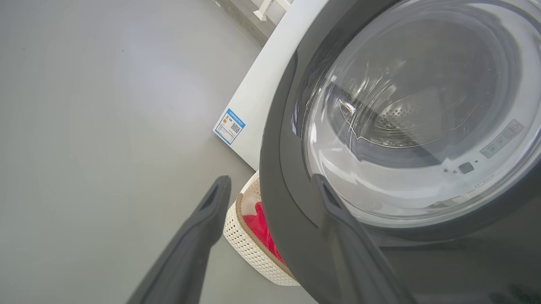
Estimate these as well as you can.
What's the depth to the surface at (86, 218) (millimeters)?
387 mm.
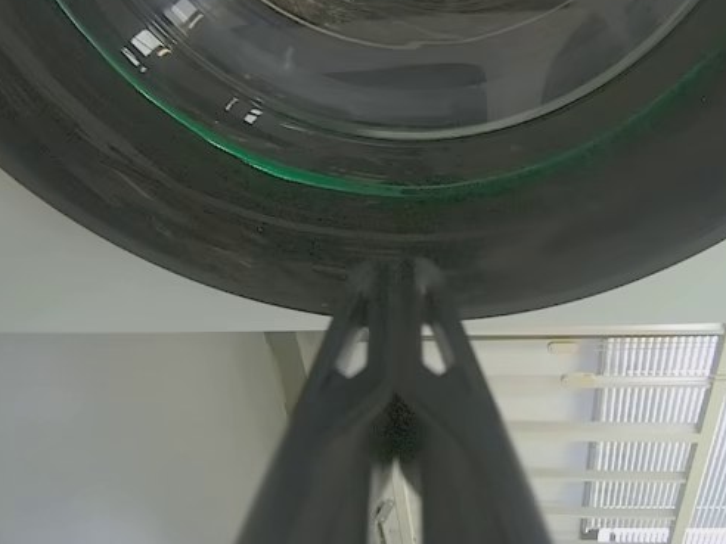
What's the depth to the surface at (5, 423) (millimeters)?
764 mm.
